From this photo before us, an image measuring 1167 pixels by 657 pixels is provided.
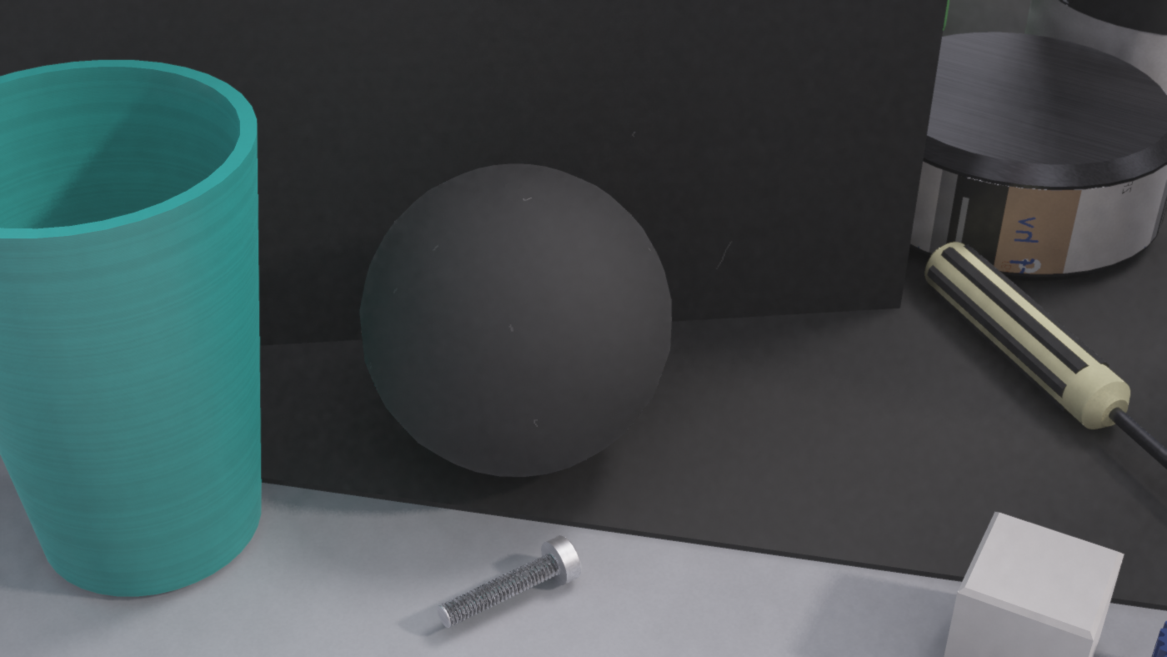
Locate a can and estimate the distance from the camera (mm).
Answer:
(1041, 157), 386 mm

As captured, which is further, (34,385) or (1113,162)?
(1113,162)

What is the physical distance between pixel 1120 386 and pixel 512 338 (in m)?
0.144

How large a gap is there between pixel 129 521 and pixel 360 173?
0.100m

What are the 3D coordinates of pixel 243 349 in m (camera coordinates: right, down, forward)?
(-0.064, 0.004, 0.292)

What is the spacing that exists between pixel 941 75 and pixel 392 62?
0.164m

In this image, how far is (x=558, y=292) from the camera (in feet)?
0.982

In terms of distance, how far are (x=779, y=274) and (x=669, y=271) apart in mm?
28

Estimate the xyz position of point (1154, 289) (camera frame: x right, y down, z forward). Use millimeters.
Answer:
(149, -10, 401)

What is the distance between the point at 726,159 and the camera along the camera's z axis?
0.362m

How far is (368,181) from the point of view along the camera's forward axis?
355 millimetres

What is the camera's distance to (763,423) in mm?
356

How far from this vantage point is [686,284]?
38.2 centimetres

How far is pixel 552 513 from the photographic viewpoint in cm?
33.1

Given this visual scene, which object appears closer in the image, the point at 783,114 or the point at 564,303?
the point at 564,303

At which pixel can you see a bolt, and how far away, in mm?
[516,581], 307 mm

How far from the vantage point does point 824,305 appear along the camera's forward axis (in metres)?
0.391

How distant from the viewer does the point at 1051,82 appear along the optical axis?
420 mm

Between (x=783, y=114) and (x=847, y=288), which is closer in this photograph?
(x=783, y=114)
